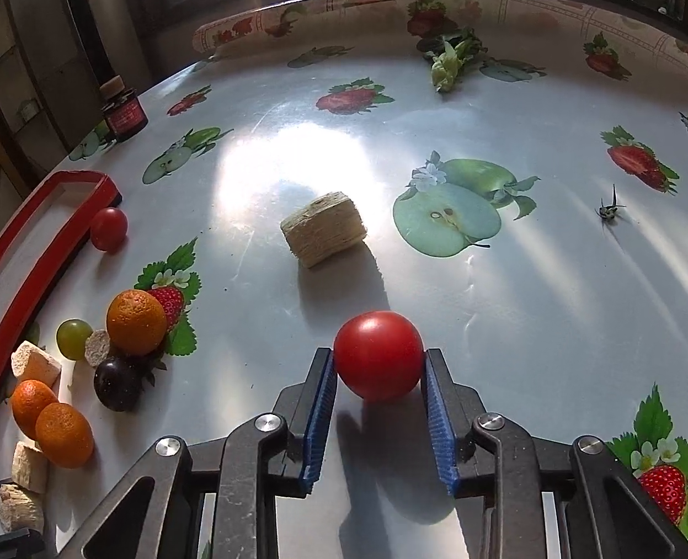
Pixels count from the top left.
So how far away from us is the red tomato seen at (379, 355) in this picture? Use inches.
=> It's about 4.2 inches away.
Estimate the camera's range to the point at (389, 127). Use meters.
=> I'd say 0.247 meters.
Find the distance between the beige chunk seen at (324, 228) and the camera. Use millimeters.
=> I'd say 160 millimeters.
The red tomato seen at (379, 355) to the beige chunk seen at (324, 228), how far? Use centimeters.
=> Roughly 7.5 centimeters.
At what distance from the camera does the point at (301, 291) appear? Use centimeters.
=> Maybe 16.7 centimeters.
